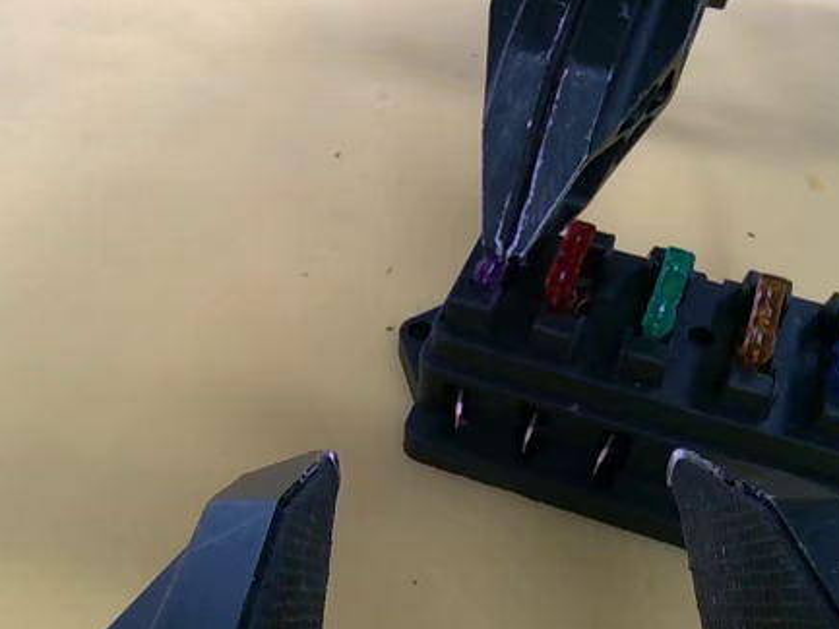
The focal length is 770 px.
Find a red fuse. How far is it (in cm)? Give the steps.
Position in the image: (576, 239)
Opposite edges: (557, 310), (579, 222)
Size in pixels = sqrt((579 - 557)**2 + (310 - 222)**2) = 91 px
True size ~ 1.6 cm
Depth = focal length * true size / size in pixels = 770 * 1.6 / 91 = 13.5 cm
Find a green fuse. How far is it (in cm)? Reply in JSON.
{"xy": [679, 262], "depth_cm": 13.1}
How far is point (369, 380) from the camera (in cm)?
15.9
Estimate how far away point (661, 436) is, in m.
0.13
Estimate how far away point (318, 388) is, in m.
0.16
